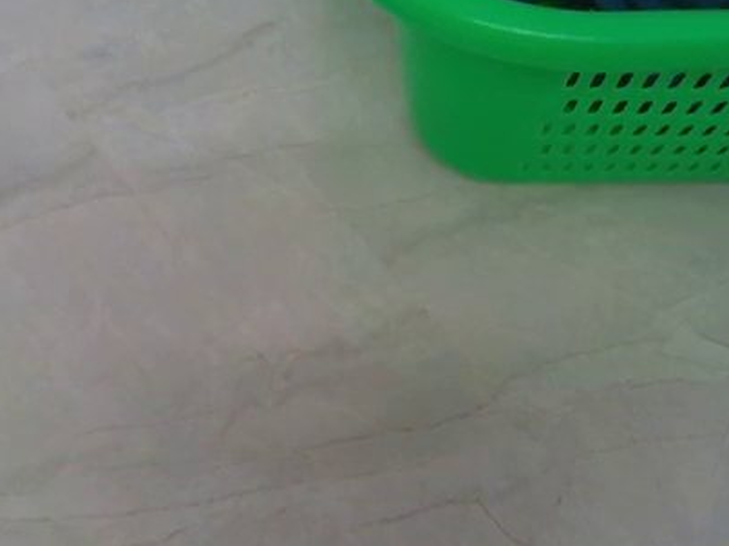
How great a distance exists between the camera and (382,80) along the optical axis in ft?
0.960

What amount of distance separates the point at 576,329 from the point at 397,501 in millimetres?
83

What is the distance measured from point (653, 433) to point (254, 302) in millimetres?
133

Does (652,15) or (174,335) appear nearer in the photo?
(652,15)

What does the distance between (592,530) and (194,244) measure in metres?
0.157

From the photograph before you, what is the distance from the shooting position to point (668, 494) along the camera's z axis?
0.208m

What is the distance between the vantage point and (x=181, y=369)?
0.725ft

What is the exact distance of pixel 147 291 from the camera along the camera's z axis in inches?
9.27

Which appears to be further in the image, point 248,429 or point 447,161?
point 447,161

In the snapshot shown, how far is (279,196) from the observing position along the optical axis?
25.9 centimetres

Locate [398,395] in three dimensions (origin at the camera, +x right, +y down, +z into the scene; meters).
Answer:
(0.011, 0.038, 0.220)

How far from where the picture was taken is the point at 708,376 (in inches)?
9.01

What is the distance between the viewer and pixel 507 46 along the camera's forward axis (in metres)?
0.175

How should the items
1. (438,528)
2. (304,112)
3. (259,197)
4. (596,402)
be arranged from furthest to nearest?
(304,112) → (259,197) → (596,402) → (438,528)

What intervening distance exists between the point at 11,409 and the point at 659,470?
19.8 cm

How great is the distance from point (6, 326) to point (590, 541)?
0.633 ft

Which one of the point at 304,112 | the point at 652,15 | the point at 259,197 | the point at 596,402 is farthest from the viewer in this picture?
the point at 304,112

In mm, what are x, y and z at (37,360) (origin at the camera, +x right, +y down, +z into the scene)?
(-104, 28, 220)

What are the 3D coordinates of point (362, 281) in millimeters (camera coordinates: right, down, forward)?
(-1, 3, 242)

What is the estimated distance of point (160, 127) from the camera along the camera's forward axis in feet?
0.900

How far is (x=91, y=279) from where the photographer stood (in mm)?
237

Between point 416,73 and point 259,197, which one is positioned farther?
point 259,197

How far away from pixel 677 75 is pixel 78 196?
198 millimetres
